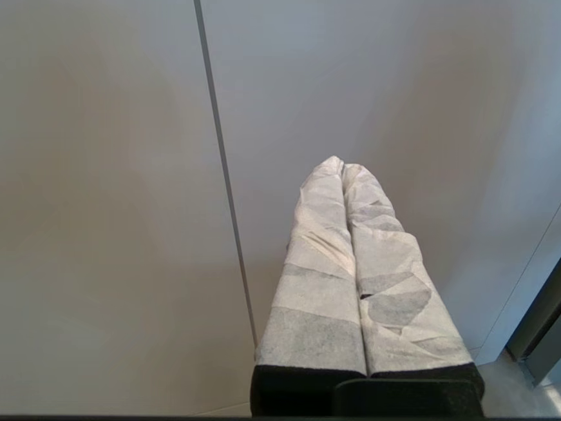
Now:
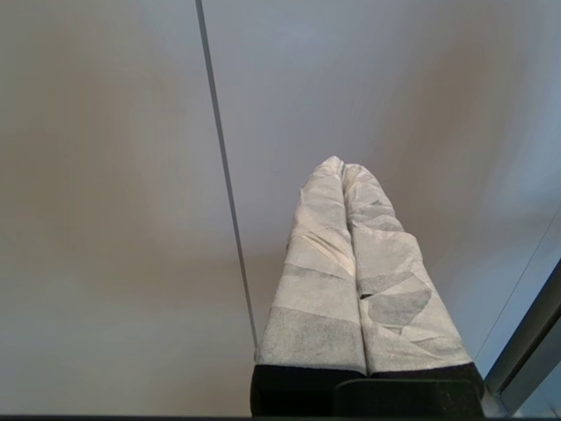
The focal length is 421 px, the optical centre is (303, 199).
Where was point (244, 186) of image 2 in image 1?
[227, 17]
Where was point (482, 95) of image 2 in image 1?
out of view
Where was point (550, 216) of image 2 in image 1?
out of view
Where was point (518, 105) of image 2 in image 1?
out of view
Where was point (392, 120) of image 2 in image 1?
out of view
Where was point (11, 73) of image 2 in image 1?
out of view
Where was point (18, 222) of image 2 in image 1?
out of view
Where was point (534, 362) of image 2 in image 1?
out of view
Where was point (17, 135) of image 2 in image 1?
out of view
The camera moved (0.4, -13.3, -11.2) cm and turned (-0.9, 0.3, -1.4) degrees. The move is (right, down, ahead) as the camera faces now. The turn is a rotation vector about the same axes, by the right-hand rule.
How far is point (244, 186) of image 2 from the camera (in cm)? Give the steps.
Same point in image 1: (227, 17)
Lens distortion: small
Without the rotation = (227, 17) rotated by (0.9, -0.3, 1.4) degrees = (229, 7)
Shift in y = 7 - 186 = -179 px
Pixels from centre = 7 - 199 = -192 px
Depth = (focal length * move down - pixels from centre * move ahead) / shift = (421 * (-13.3) - (-192) * (-11.2)) / (-179) = (-5599.3 - 2150.4) / (-179) = -7749.7 / (-179) = 43.3 cm
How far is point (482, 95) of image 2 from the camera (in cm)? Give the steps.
Same point in image 1: out of view, so can't triangulate
Estimated depth: about 41.5 cm
